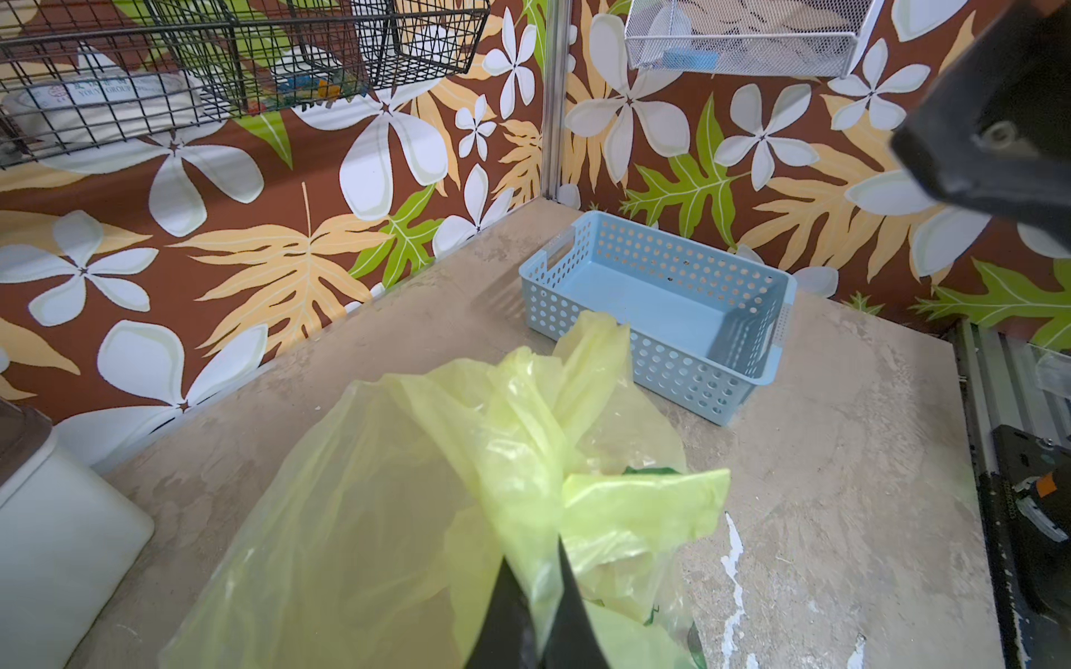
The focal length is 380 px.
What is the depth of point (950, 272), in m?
0.535
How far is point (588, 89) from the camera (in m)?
0.720
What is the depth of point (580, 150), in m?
0.795
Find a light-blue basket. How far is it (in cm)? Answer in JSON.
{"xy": [704, 305], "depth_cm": 56.4}
